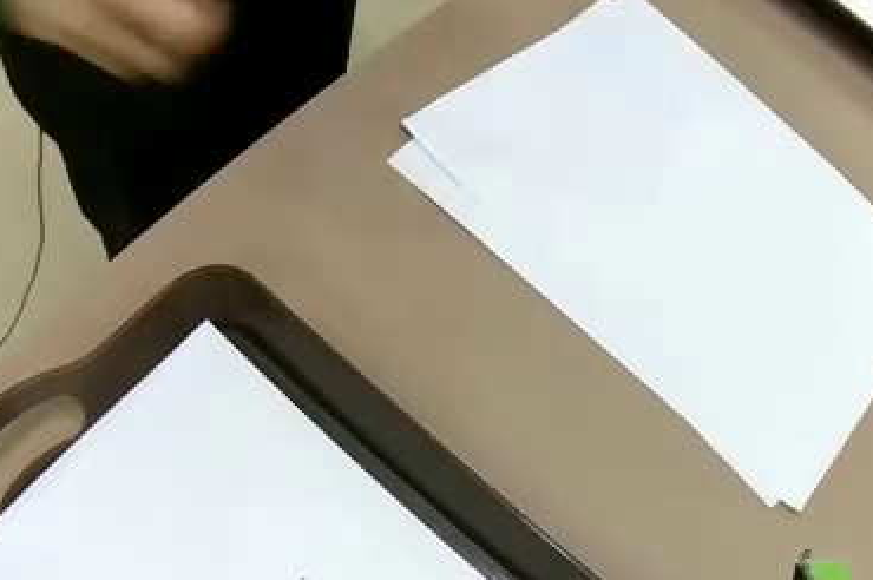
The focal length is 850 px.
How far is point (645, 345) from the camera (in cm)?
45.2
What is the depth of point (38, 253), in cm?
130.7
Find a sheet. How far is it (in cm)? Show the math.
Pixel: (619, 170)
Edges: (499, 63), (872, 399)
Apparent size = sqrt((872 - 499)**2 + (399 - 63)**2) = 502 px
Real size ~ 30.4 cm
Depth = focal length * real size / apparent size = 850 * 30.4 / 502 = 51.5 cm
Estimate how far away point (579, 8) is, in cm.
54.8
